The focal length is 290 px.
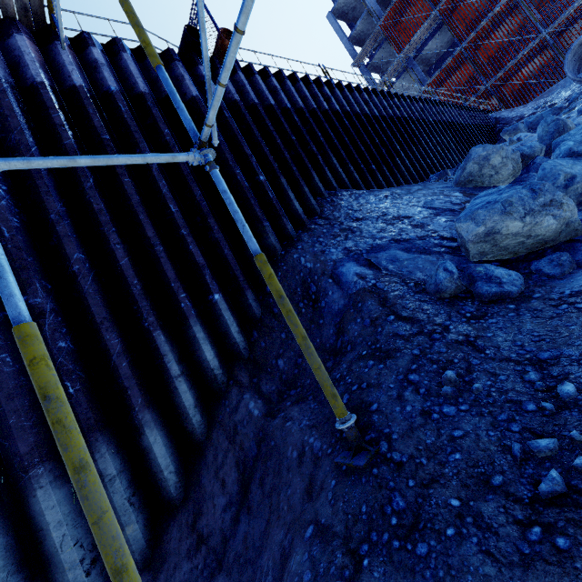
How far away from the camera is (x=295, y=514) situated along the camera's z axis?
2.29 meters

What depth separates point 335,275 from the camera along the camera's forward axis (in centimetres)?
442

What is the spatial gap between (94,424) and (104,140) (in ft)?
13.3

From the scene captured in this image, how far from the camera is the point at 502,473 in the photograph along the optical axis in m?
1.54

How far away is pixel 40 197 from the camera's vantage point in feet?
12.4

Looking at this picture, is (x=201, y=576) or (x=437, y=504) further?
(x=201, y=576)

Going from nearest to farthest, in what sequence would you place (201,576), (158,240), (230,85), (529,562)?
(529,562)
(201,576)
(158,240)
(230,85)

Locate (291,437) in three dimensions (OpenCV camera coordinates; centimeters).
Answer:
(0, 146, 289)

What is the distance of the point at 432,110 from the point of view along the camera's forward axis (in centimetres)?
1280

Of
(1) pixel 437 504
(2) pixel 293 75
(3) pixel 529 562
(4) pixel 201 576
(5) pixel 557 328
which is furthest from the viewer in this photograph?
(2) pixel 293 75

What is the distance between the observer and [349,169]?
7.68 meters

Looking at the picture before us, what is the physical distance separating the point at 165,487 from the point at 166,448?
398 mm

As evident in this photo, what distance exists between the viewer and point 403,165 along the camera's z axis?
31.1 feet

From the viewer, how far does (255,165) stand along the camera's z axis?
593cm

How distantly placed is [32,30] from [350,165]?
21.5 ft

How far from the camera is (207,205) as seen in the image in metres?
5.02

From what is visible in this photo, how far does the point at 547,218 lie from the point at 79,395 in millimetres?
5288

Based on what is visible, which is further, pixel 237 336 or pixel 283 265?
pixel 283 265

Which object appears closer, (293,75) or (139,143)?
(139,143)

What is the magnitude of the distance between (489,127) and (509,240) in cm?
1831

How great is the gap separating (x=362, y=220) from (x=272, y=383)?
3541 mm

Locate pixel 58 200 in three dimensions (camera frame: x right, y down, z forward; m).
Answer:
(-3.10, -1.21, 3.88)

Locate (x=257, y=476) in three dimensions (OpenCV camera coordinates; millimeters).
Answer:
(-342, 1917, 3000)
